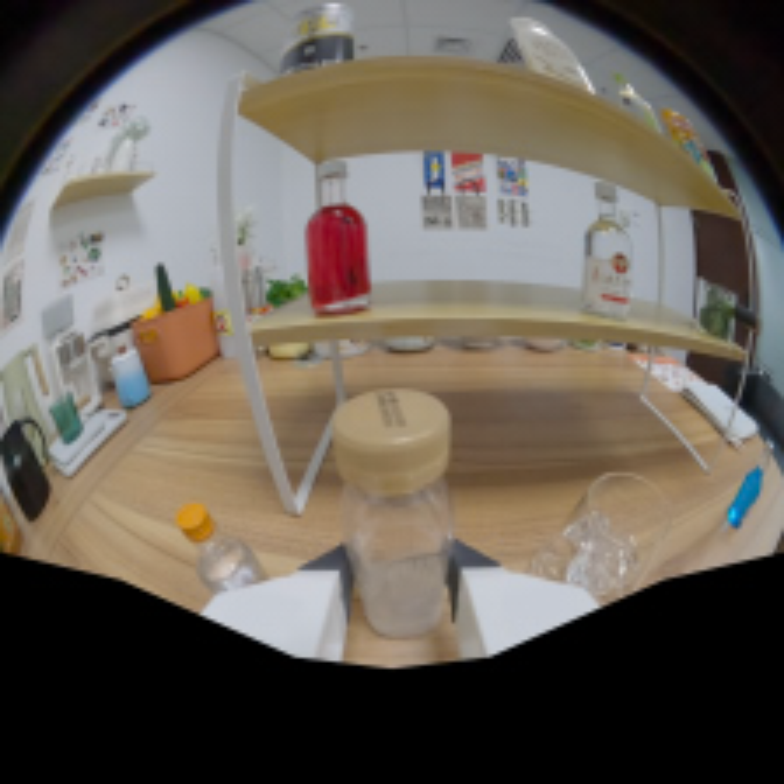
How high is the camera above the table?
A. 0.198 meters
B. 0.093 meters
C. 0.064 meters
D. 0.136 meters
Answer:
A. 0.198 meters
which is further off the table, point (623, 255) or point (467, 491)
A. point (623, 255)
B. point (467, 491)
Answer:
A. point (623, 255)
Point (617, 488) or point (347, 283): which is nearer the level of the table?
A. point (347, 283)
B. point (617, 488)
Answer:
B. point (617, 488)
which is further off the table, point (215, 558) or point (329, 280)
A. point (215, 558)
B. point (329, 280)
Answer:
B. point (329, 280)
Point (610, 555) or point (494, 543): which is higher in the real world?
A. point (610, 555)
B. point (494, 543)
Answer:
A. point (610, 555)
